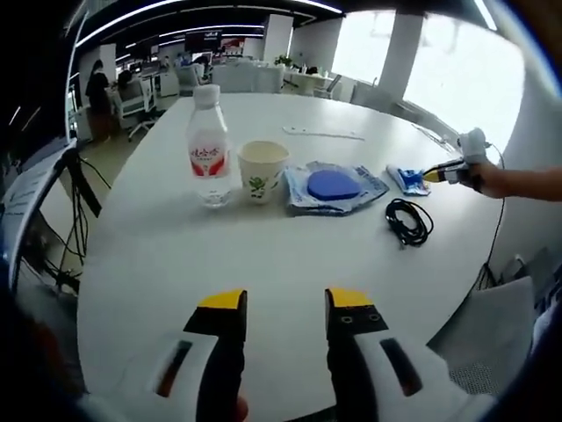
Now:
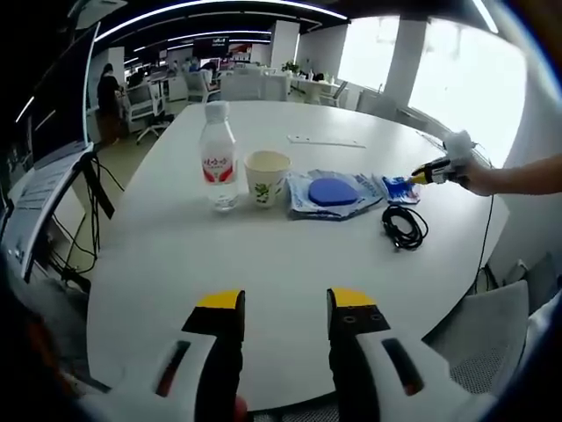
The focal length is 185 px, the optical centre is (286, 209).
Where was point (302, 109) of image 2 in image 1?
[297, 101]
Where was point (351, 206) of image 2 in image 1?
[354, 200]
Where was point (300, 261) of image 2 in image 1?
[302, 263]
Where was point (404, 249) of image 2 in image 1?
[410, 245]
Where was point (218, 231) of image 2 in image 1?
[209, 231]
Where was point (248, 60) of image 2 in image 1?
[240, 54]
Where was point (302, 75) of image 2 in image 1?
[295, 68]
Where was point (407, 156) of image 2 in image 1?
[405, 149]
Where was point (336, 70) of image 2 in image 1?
[330, 64]
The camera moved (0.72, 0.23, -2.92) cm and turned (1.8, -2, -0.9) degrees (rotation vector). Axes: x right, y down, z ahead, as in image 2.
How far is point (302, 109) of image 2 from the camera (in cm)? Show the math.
In image 1: (297, 101)
Lens distortion: too large to triangulate
Depth by eye: about 90.1 cm
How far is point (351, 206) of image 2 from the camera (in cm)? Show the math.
In image 1: (354, 200)
Lens distortion: small
Corrected for the turn = (354, 200) rotated by (-1.8, 2, 0.9) degrees = (361, 207)
Disparity in x = 361 - 351 = 10 px
Pixels from centre = 361 - 286 = 75 px
Depth = (focal length * move right - pixels from centre * move ahead) / disparity = (185 * 0.72 - 75 * (-2.92)) / 10 = (133.2 - (-219)) / 10 = 352.2 / 10 = 35.2 cm
